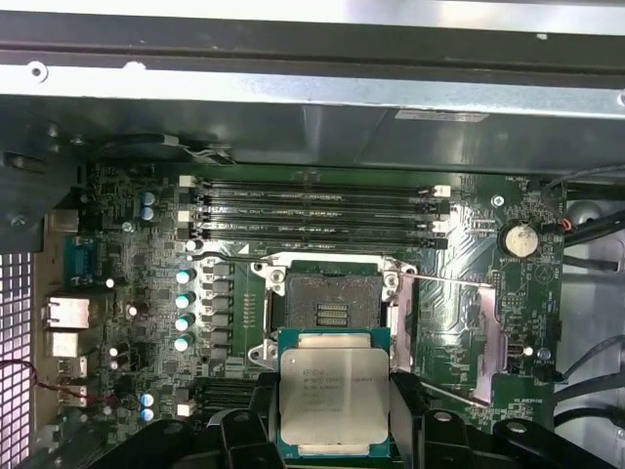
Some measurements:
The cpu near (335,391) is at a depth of 15.2 centimetres.
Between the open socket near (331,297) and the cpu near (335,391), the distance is 9.3 centimetres.
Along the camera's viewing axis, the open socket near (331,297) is 24.2 centimetres out.
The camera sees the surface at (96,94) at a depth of 9.1 centimetres.
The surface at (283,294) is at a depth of 24.1 centimetres.
